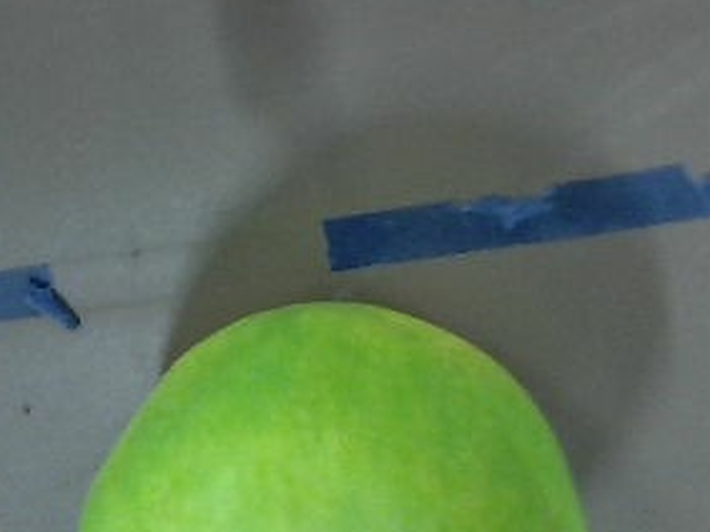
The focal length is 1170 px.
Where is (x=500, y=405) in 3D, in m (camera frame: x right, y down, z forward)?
(0.021, 0.020, 0.179)

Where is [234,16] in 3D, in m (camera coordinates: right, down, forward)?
(-0.019, -0.040, 0.184)

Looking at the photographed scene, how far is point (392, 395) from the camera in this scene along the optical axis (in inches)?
6.49

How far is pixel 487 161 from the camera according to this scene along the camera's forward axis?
0.626ft

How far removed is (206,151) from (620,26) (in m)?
0.07

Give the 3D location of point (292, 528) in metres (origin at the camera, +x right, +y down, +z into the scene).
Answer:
(-0.008, 0.033, 0.153)

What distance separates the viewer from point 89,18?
0.19 meters

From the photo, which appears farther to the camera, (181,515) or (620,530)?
(620,530)

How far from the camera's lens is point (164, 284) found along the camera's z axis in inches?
8.14

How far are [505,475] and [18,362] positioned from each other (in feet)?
0.33

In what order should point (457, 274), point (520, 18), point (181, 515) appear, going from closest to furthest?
point (181, 515), point (520, 18), point (457, 274)

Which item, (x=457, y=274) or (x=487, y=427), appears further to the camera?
(x=457, y=274)

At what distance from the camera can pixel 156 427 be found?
17.3 centimetres

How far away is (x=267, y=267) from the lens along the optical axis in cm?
20.3

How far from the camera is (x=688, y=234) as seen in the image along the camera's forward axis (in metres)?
0.19

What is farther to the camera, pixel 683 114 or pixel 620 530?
pixel 620 530

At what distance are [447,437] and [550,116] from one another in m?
0.06

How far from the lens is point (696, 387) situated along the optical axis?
20.5cm

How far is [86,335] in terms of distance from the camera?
0.21 meters

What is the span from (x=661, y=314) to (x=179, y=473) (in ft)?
0.28

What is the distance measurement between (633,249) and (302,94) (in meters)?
0.06

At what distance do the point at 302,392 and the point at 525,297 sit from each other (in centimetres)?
5.2

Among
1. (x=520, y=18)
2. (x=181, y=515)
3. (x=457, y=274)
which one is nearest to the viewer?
(x=181, y=515)
